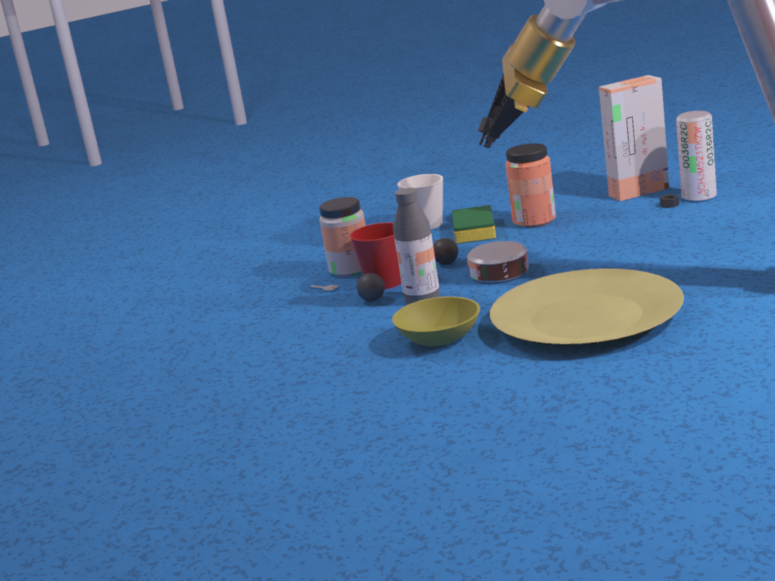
Prompt: distance camera the jar at <339, 232>
Response: 5.9 feet

Prompt: Taking depth into account, what's the distance between the jar at <339, 232> and the bowl at <437, 319>?
Response: 0.9 feet

Prompt: Is the can at <696, 156> farther from the camera than the bowl at <437, 319>, or is it the other way around?
Response: the can

Prompt: Which one is farther, camera-wise: the point at <16, 22> or the point at <569, 275>?
Response: the point at <16, 22>

Prompt: Measure the plate at <586, 306> to the can at <696, 156>, straight line.
Response: 1.4 feet

